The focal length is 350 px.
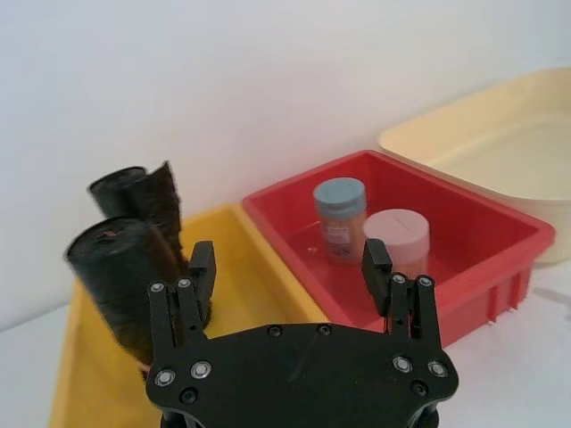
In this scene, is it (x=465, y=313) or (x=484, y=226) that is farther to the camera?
(x=484, y=226)

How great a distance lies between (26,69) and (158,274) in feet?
0.935

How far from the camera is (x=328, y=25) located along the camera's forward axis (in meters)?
0.431

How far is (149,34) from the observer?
361mm

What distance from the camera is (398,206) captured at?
412 millimetres

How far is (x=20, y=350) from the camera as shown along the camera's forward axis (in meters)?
0.380

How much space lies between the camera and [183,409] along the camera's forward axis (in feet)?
0.294

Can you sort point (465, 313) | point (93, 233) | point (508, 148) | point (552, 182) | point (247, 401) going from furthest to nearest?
1. point (508, 148)
2. point (552, 182)
3. point (465, 313)
4. point (93, 233)
5. point (247, 401)

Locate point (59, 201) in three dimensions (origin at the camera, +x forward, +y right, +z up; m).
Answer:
(0.395, -0.256, 0.019)

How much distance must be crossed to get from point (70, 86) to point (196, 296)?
325 millimetres

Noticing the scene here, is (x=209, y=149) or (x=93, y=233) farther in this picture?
(x=209, y=149)

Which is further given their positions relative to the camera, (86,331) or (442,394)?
(86,331)

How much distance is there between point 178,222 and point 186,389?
22.4 cm

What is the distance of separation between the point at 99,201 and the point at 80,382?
0.132 m

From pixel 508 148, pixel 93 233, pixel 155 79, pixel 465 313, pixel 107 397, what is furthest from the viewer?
pixel 508 148

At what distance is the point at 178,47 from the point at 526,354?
0.423 m

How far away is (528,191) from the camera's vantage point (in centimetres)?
41.2

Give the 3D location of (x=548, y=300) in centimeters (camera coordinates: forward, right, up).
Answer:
(28.5, 21.4, -6.7)

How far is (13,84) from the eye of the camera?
0.336 meters

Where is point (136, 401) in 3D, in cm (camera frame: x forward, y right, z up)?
(28.6, -12.2, -15.1)

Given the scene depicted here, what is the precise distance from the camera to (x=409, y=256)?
0.264 metres

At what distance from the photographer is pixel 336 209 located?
1.096 feet

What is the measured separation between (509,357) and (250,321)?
0.702 feet
